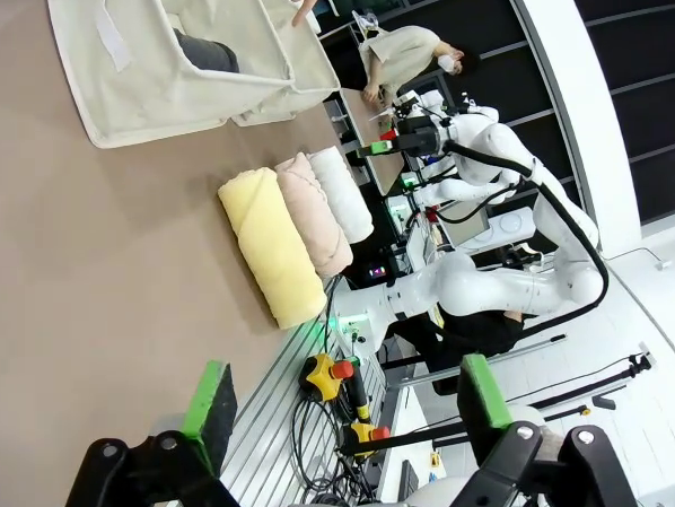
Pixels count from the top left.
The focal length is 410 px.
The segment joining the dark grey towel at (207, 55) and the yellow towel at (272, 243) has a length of 25.7 centimeters.
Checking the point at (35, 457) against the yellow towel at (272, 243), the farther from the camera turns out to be the yellow towel at (272, 243).
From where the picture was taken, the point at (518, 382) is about 285.7 centimeters away.
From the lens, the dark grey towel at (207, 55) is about 45.6 centimeters away.
